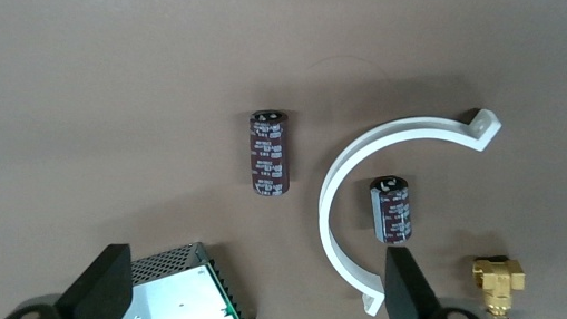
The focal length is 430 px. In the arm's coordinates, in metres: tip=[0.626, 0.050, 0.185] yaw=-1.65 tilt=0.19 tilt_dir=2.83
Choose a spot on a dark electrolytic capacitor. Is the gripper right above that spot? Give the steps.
Dark electrolytic capacitor: at (267, 124)
Spot straight below the gripper: (280, 131)
Offset right in the image: about -0.008 m
Offset up in the image: about 0.005 m
Image right, in the arm's axes = (cos(yaw), sin(yaw)) = (cos(-1.65), sin(-1.65)) = (-0.079, -0.997)
Image up, in the arm's axes = (-sin(yaw), cos(yaw)) = (0.997, -0.079)
Move = offset right * image right + offset up * image up = -0.008 * (-0.079, -0.997) + 0.005 * (0.997, -0.079) = (0.006, 0.008) m
Target = tip + move = (0.626, 0.050) + (0.006, 0.008) = (0.632, 0.058) m
Distance to move = sqrt(0.006^2 + 0.008^2) = 0.010 m
Lined up (within 0.02 m)? 0.010 < 0.02, so yes
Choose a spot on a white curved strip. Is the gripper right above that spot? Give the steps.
White curved strip: at (476, 134)
Spot straight below the gripper: (280, 131)
Offset right in the image: about 0.147 m
Offset up in the image: about -0.006 m
Image right, in the arm's axes = (cos(yaw), sin(yaw)) = (cos(-1.65), sin(-1.65)) = (-0.079, -0.997)
Image up, in the arm's axes = (-sin(yaw), cos(yaw)) = (0.997, -0.079)
Move = offset right * image right + offset up * image up = 0.147 * (-0.079, -0.997) + (-0.006) * (0.997, -0.079) = (-0.018, -0.146) m
Target = tip + move = (0.626, 0.050) + (-0.018, -0.146) = (0.608, -0.096) m
Distance to move = sqrt((-0.018)^2 + (-0.146)^2) = 0.147 m
Lined up (within 0.02 m)? 0.147 >= 0.02, so no
